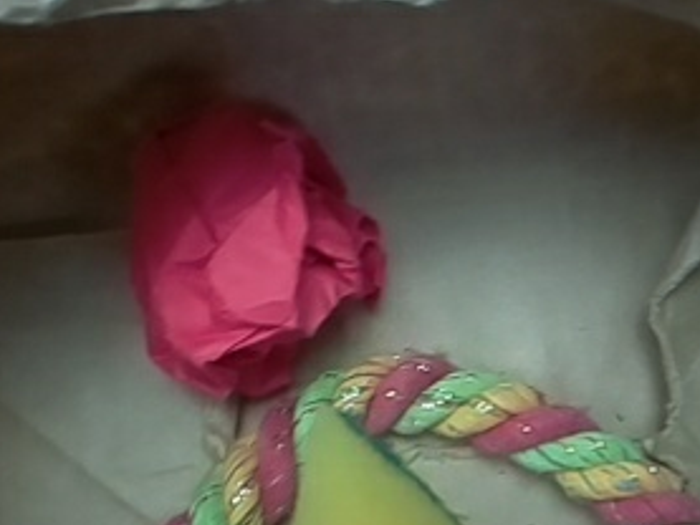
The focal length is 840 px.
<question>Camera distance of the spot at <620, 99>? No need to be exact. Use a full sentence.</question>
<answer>From where the picture was taken, the spot at <620, 99> is about 197 millimeters away.</answer>
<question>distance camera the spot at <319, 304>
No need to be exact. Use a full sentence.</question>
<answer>The camera is separated from the spot at <319, 304> by 150 millimeters.</answer>
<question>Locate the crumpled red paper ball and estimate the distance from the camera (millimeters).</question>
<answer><246, 246>, 150 millimeters</answer>
